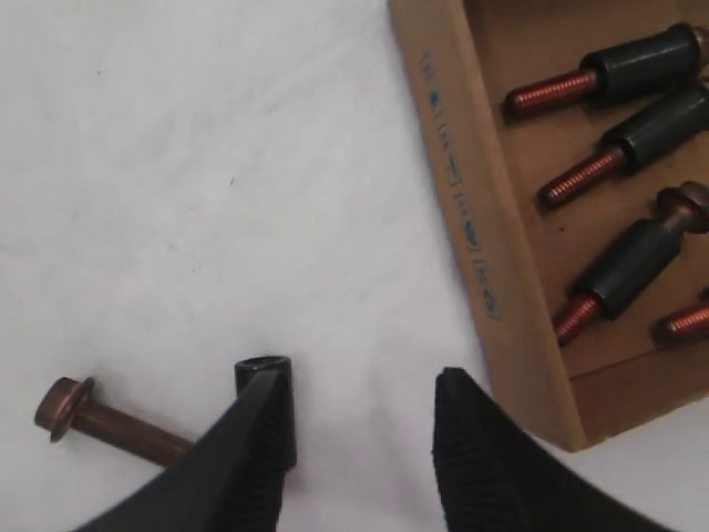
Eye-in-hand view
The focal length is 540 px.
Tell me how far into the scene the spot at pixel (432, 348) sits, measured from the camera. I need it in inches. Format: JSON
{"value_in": 7.6}
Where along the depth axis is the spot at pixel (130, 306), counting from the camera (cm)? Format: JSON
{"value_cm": 17.9}
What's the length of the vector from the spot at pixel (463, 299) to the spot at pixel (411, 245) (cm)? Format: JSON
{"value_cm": 2.7}
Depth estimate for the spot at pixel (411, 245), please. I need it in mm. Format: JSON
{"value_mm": 193}
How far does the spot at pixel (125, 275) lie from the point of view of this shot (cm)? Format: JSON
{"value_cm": 17.9}
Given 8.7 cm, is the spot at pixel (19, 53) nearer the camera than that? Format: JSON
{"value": false}
